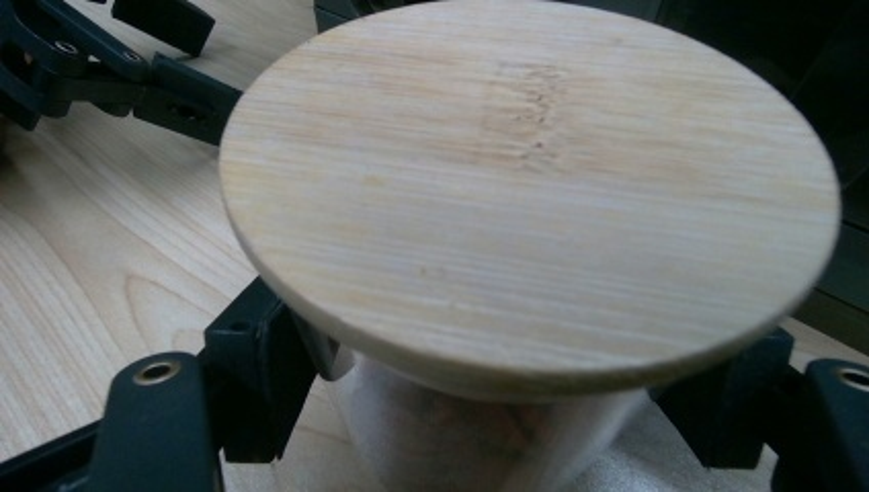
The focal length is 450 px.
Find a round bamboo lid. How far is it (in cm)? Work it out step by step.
Pixel: (531, 195)
Endpoints: (226, 200), (837, 200)
Apparent size = 837 - 226 = 611 px
Actual size ≈ 5.3 cm
Distance = focal length * actual size / apparent size = 450 * 5.3 / 611 = 3.9 cm
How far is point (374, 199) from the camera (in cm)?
4.0
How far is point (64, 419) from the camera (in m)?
0.114
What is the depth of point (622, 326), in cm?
3.1
